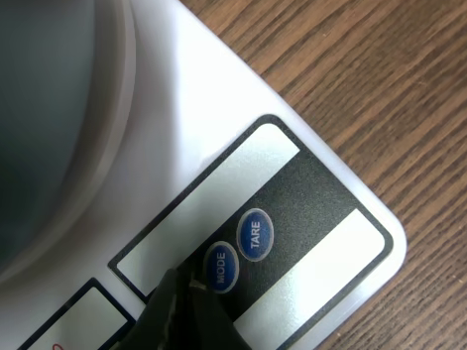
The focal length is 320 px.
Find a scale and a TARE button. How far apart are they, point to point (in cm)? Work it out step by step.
Scale: pixel (222, 160), depth ≈ 9.7 cm
TARE button: pixel (255, 229), depth ≈ 9.6 cm
Offset across the image ≈ 2.3 cm
Depth offset = 9.7 − 9.6 = 0.1 cm
Straight-line distance = √(offset across the image² + depth offset²) = √(2.3² + 0.1²) = 2.3 cm
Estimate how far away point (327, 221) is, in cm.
9.5
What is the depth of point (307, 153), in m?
0.10
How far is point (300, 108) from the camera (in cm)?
11.5
